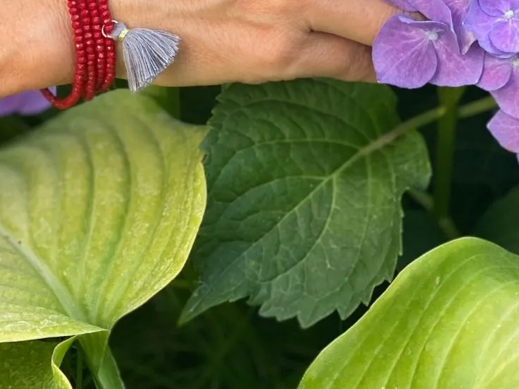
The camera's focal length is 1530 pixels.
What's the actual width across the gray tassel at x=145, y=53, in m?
Around 0.019 meters
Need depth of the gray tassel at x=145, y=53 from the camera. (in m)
Around 0.511 meters
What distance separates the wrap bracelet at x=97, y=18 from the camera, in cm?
Around 51.4 centimeters
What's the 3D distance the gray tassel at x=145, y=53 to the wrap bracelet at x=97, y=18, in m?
Around 0.020 meters
